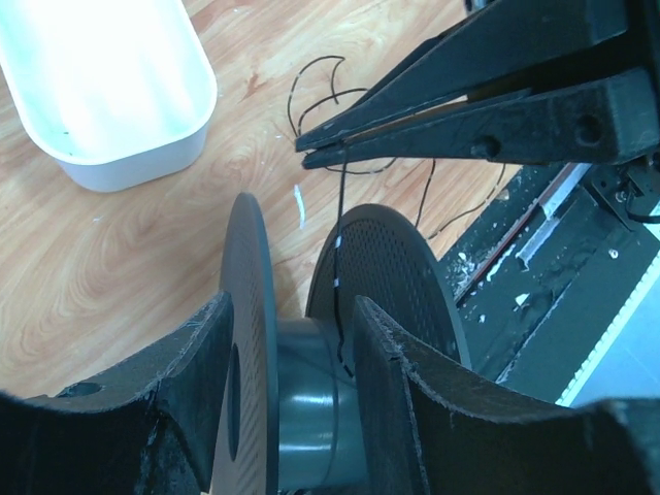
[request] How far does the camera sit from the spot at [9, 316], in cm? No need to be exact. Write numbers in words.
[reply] Twenty-seven centimetres.
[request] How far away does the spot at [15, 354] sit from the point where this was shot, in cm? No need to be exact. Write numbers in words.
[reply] Twenty-six centimetres.
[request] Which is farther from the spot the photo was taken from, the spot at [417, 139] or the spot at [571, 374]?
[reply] The spot at [571, 374].
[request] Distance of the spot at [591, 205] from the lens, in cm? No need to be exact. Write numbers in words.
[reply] Forty-three centimetres.
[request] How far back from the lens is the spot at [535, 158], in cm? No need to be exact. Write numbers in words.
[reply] Fourteen centimetres.
